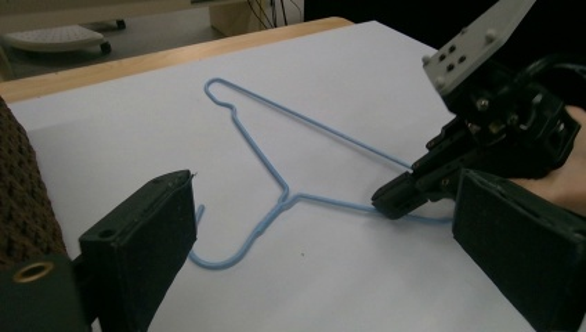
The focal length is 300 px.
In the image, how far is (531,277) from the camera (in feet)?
0.219

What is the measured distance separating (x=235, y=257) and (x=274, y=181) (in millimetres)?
85

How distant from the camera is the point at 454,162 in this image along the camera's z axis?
0.213 metres

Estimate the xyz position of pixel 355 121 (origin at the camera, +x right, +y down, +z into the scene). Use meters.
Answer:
(0.077, -0.056, 0.369)

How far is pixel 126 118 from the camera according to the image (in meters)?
0.333

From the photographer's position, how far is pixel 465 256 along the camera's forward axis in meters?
0.247

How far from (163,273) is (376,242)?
0.672 feet

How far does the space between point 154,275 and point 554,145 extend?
21.9 cm

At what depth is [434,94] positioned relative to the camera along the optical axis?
434mm

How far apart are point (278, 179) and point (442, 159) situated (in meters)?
0.143

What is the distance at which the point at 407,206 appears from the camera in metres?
0.244

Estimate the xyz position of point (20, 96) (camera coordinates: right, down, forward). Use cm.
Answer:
(-33.3, -8.5, 36.3)

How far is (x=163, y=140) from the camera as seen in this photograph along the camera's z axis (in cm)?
31.4

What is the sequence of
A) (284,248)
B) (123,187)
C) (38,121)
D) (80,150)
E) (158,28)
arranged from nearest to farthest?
(284,248), (123,187), (80,150), (38,121), (158,28)

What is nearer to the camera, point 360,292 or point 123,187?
point 360,292

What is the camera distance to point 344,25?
64.0 cm

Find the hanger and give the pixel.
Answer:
(282, 198)

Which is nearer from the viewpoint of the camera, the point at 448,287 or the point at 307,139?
the point at 448,287
